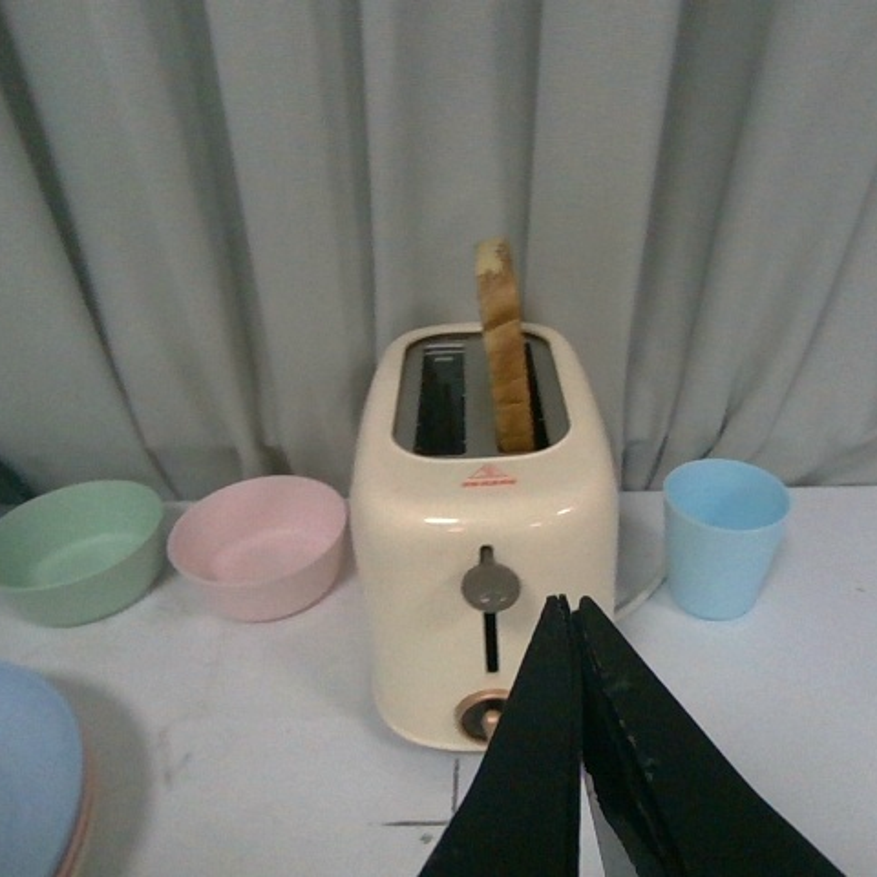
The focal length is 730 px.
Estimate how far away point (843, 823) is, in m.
0.352
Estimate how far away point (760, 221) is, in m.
0.436
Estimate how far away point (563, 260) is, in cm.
44.8
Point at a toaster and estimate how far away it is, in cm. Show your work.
Position in the image: (481, 530)
Edges: (351, 537), (616, 537)
Span in the image = 616 - 351 = 265 px
Actual span ≈ 12.1 cm
Depth = focal length · actual span / span in the image = 730 · 12.1 / 265 = 33.3 cm
